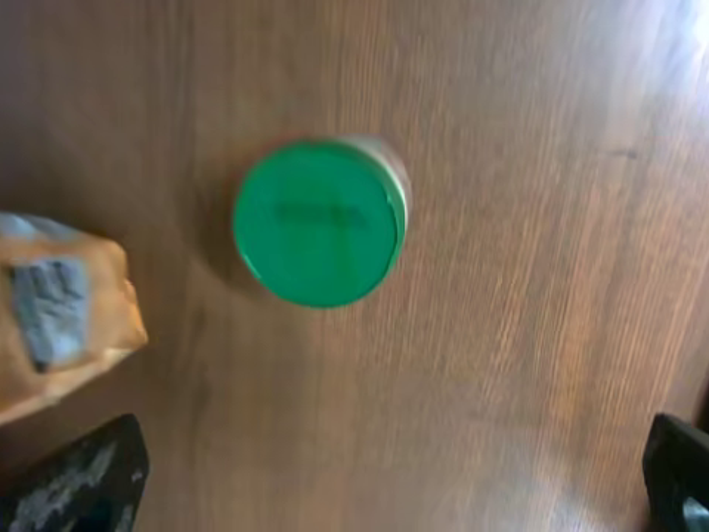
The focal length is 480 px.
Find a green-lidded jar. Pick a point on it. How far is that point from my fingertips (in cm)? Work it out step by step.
Where the fingertips would meet: pixel (399, 440), depth ≈ 9.5 cm
Green-lidded jar: pixel (324, 197), depth ≈ 18.4 cm
Forward = object depth - fingertip depth = 18.4 - 9.5 = 8.9 cm
Right of the fingertips ≈ -2.9 cm
Down from the fingertips ≈ -6.1 cm
Total distance = sqrt(forward^2 + right^2 + down^2) = sqrt(8.9^2 + (-2.9)^2 + (-6.1)^2) = 11.2 cm
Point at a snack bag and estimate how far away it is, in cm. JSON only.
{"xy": [36, 309], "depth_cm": 23.2}
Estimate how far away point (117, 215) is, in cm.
28.1
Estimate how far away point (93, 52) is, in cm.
25.3
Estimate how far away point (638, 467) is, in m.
0.312
